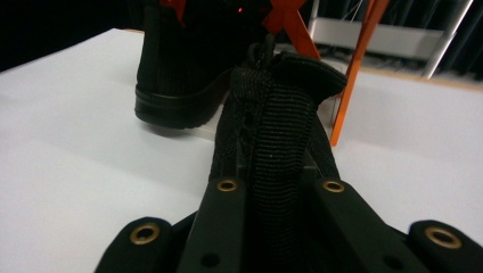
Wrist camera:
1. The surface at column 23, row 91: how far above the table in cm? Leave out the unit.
0.0
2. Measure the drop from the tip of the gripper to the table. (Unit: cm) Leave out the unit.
10.7
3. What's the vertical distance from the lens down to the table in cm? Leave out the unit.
18.3
